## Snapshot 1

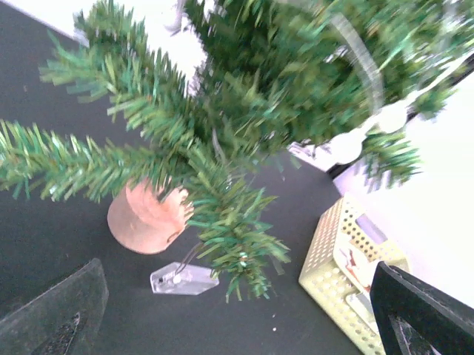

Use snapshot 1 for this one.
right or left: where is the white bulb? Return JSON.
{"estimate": "right"}
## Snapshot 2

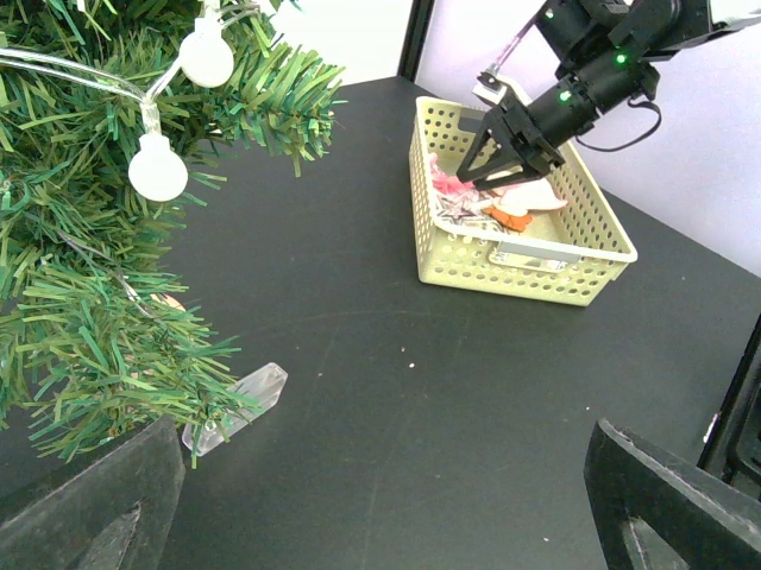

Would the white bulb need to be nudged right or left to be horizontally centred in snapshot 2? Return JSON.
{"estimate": "right"}
